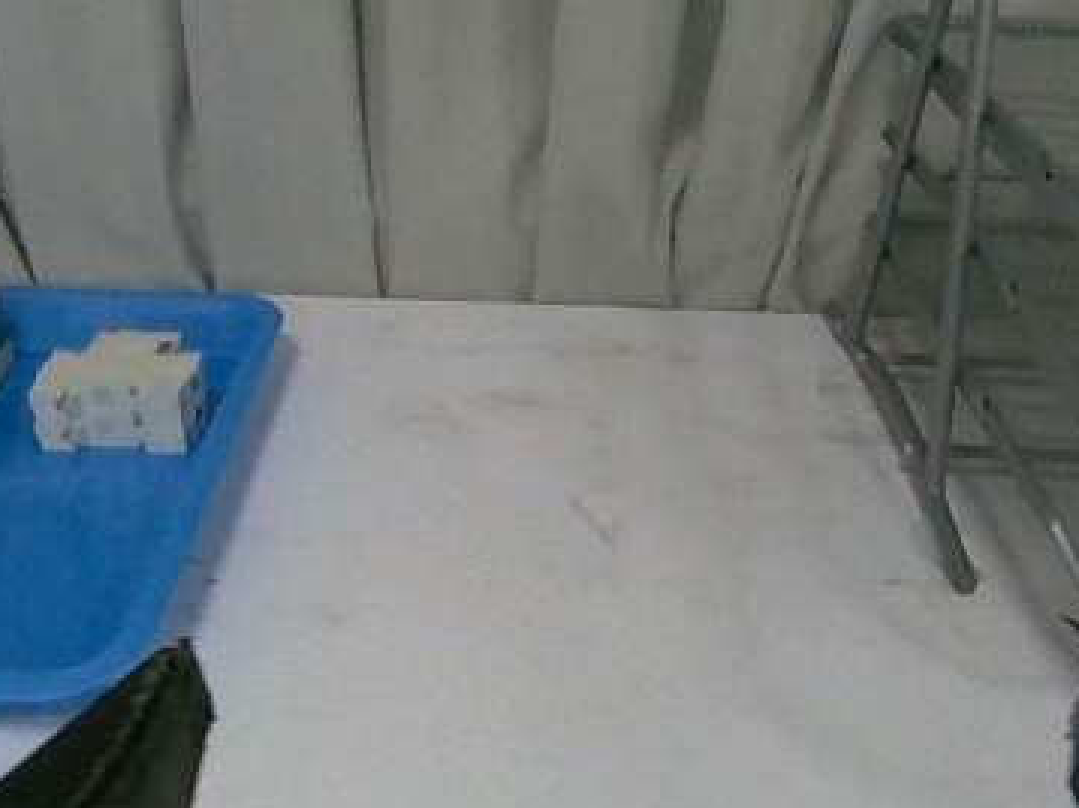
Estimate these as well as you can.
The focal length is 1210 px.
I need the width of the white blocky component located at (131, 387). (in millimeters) 83 millimeters
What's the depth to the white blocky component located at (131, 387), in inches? 23 inches
